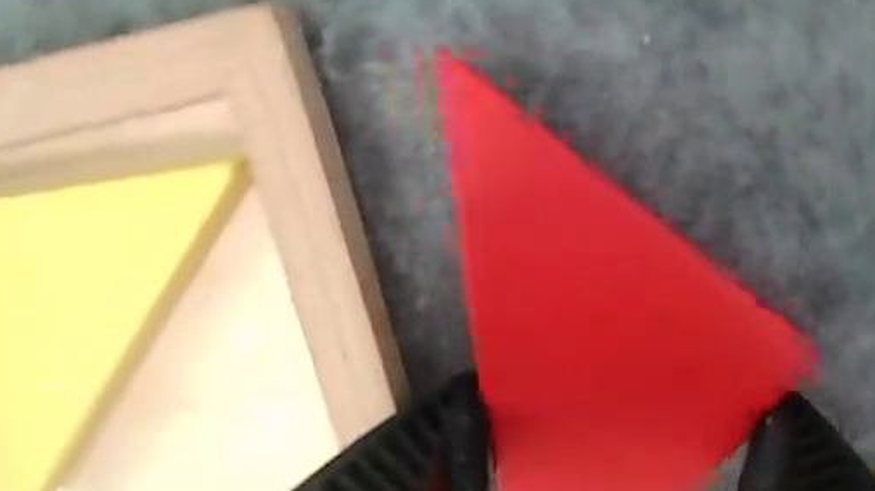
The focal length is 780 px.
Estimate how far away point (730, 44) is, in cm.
10.6
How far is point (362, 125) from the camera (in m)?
0.113
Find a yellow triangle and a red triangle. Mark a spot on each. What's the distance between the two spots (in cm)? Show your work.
Yellow triangle: pixel (87, 263), depth ≈ 11.2 cm
Red triangle: pixel (632, 365), depth ≈ 11.0 cm
Offset in the image plane ≈ 7.8 cm
Depth offset = 11.2 - 11.0 = 0.2 cm
Straight-line distance = √(offset in the image plane² + depth offset²) = √(7.8² + 0.2²) = 7.8 cm
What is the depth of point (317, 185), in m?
0.105
